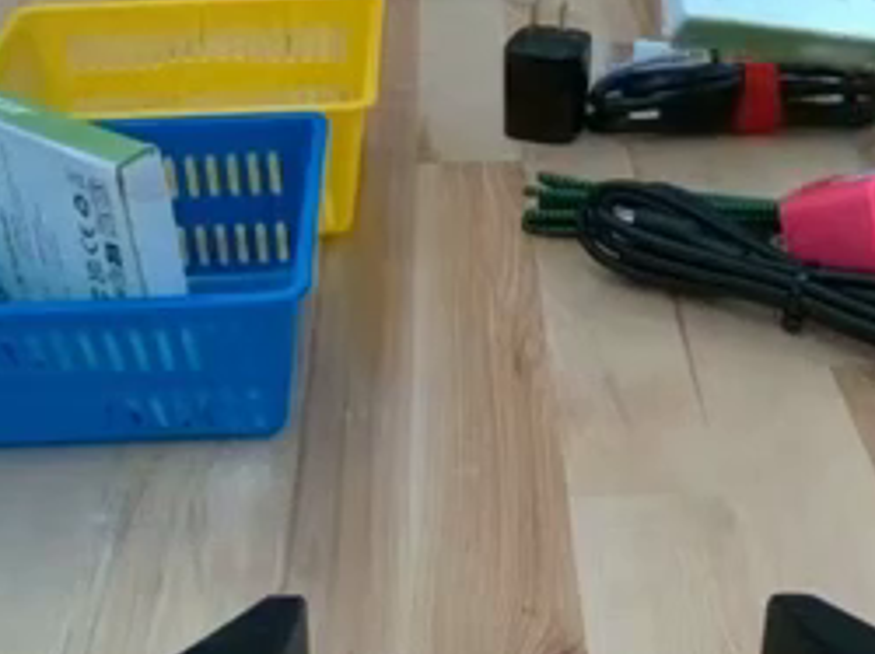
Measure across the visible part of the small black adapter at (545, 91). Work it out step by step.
True size ≈ 4.9 cm
Opposite edges: (541, 143), (552, 21)
Size in pixels = sqrt((552 - 541)^2 + (143 - 21)^2) = 122 px
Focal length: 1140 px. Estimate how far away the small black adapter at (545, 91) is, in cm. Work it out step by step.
Distance = focal length * true size / size in pixels = 1140 * 4.9 / 122 = 45.8 cm
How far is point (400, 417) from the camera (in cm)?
35.1
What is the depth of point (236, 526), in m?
0.317
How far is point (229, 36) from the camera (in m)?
0.472
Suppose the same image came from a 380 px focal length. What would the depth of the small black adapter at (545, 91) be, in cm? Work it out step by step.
Distance = focal length * true size / size in pixels = 380 * 4.9 / 122 = 15.3 cm
